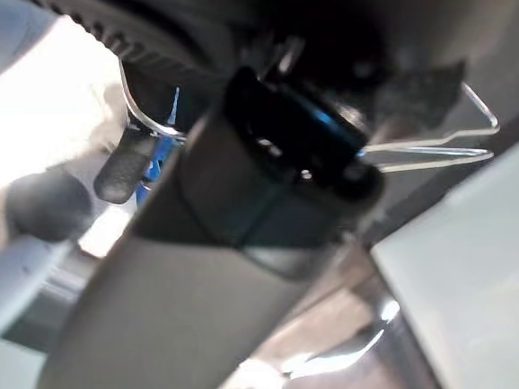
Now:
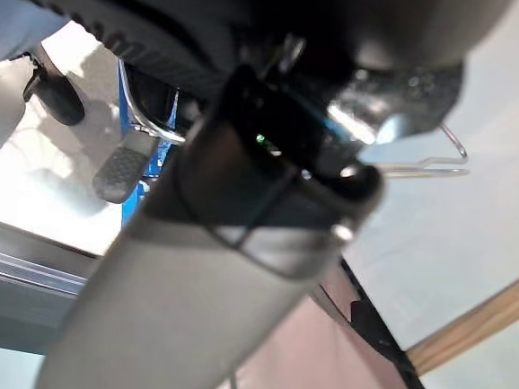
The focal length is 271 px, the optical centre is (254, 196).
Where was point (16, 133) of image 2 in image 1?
hidden
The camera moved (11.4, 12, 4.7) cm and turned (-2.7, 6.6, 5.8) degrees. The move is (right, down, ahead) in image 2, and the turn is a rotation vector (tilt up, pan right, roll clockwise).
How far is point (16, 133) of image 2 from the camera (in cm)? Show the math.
Match in image 1: hidden, so can't triangulate
Depth: about 53.0 cm
